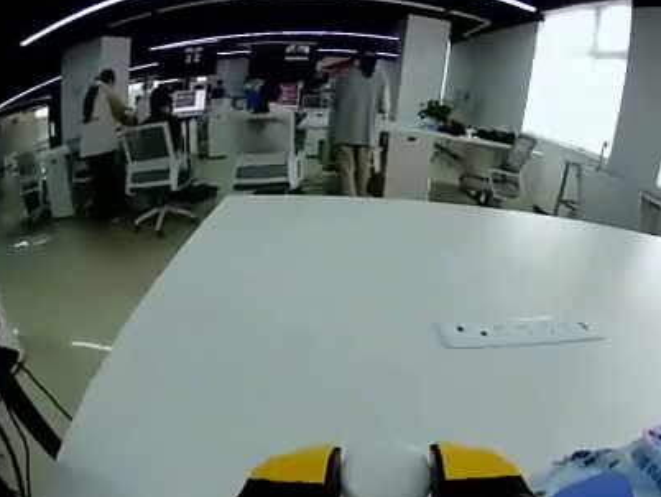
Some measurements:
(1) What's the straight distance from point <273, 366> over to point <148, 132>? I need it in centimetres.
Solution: approximately 251.7 cm
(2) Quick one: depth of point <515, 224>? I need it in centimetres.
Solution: approximately 84.6 cm
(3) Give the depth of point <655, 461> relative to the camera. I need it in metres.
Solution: approximately 0.181 m
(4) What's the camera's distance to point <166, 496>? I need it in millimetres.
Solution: approximately 221 mm
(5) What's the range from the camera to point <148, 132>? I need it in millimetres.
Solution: approximately 2261 mm
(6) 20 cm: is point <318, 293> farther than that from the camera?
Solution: yes
